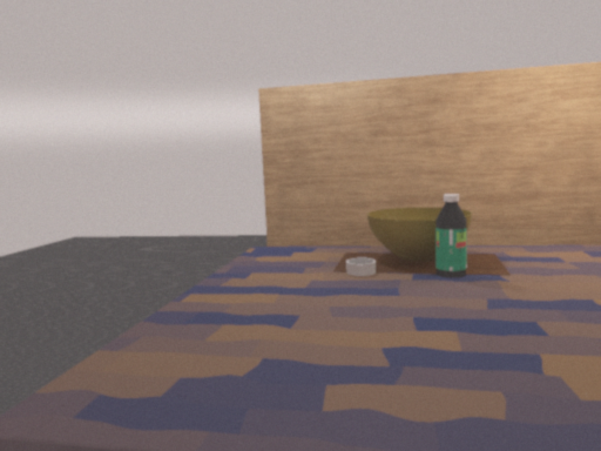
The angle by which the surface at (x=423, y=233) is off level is 70°.
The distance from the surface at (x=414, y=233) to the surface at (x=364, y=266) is 140 millimeters.
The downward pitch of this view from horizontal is 9°.
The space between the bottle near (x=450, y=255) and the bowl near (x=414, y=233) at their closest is 17 millimeters.
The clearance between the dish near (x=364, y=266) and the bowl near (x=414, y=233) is 69 millimeters.
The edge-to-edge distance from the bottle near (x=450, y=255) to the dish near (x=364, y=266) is 129 millimeters.
